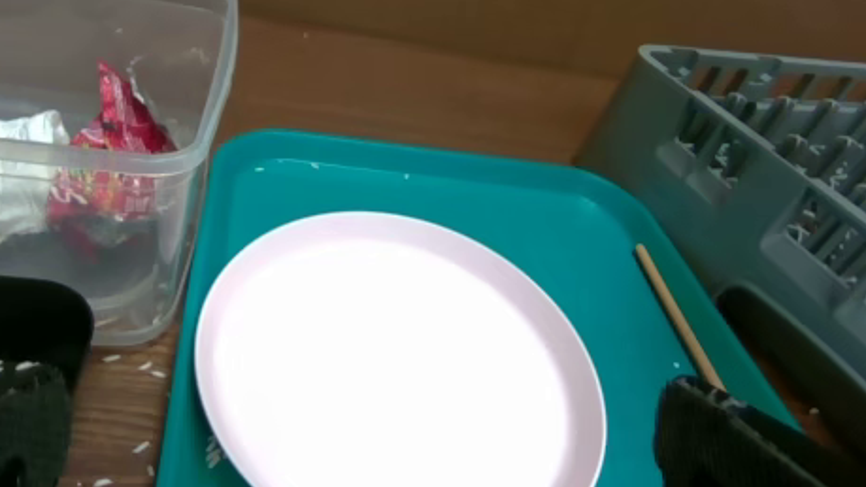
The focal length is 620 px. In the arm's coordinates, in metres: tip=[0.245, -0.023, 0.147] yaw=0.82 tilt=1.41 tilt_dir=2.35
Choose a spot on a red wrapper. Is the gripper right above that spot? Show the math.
Red wrapper: at (102, 201)
Spot straight below the gripper: below the picture
Offset right in the picture ≈ -0.083 m
Offset up in the picture ≈ 0.124 m
Picture right, in the arm's axes = (cos(yaw), sin(yaw)) = (cos(0.82), sin(0.82)) = (0.682, 0.731)
Picture up, in the arm's axes = (-sin(yaw), cos(yaw)) = (-0.731, 0.682)
Move = offset right · picture right + offset up · picture up = -0.083 · (0.682, 0.731) + 0.124 · (-0.731, 0.682) = (-0.147, 0.024) m
Goal = tip + move = (0.245, -0.023) + (-0.147, 0.024) = (0.098, 0.001) m
Length of the move = √((-0.147)² + 0.024²) = 0.149 m
Lined up (within 0.02 m)? 0.149 ≥ 0.02, so no
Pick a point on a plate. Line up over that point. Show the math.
Plate: at (399, 380)
Spot straight below the gripper: below the picture
Offset right in the picture ≈ 0.052 m
Offset up in the picture ≈ 0.121 m
Picture right, in the arm's axes = (cos(yaw), sin(yaw)) = (cos(0.82), sin(0.82)) = (0.682, 0.731)
Picture up, in the arm's axes = (-sin(yaw), cos(yaw)) = (-0.731, 0.682)
Move = offset right · picture right + offset up · picture up = 0.052 · (0.682, 0.731) + 0.121 · (-0.731, 0.682) = (-0.053, 0.121) m
Goal = tip + move = (0.245, -0.023) + (-0.053, 0.121) = (0.192, 0.098) m
Length of the move = √((-0.053)² + 0.121²) = 0.132 m
Lined up before the move (within 0.02 m)? 0.132 ≥ 0.02, so no
